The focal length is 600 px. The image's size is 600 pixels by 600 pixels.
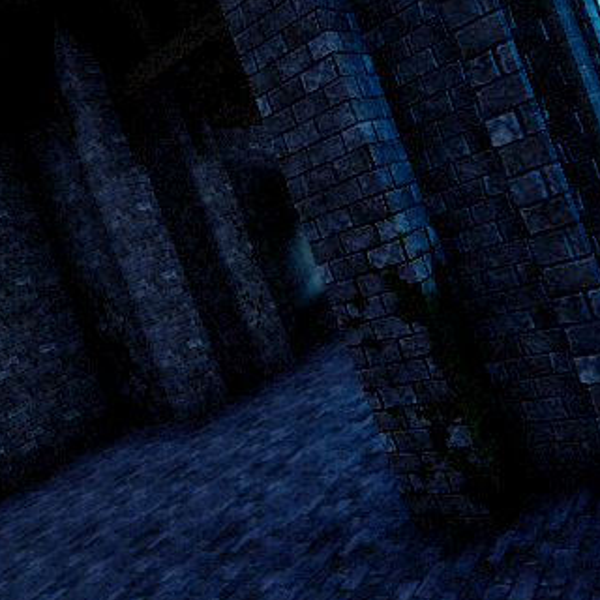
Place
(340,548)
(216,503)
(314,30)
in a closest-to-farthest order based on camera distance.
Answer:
1. (314,30)
2. (340,548)
3. (216,503)

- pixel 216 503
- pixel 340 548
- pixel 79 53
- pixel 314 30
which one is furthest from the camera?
pixel 79 53

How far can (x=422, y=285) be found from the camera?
4.69 meters

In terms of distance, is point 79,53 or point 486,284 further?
point 79,53

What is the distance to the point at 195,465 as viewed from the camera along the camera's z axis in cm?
1013

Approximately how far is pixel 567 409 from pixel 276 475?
4481 mm

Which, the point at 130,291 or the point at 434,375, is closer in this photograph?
the point at 434,375

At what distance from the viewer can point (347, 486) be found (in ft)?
22.9

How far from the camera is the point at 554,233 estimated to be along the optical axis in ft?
13.9

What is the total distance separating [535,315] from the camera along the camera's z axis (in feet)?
15.2

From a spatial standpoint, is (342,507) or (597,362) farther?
(342,507)

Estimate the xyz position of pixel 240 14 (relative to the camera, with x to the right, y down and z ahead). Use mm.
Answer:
(-504, -2468, 4951)

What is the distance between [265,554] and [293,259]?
10.7 meters

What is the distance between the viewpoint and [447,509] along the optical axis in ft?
17.1

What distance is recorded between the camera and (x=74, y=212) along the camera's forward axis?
46.7 feet

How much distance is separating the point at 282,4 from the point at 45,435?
12.0 m

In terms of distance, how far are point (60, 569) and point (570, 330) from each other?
6.84 metres

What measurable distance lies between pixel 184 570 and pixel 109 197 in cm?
801

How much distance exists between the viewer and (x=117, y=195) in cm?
1250

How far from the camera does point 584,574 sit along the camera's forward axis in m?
4.05

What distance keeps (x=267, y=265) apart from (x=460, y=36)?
36.9ft

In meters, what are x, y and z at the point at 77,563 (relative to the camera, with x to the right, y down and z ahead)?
(-2.51, 2.98, 8.34)

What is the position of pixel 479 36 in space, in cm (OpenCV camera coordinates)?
(134, -198, 409)
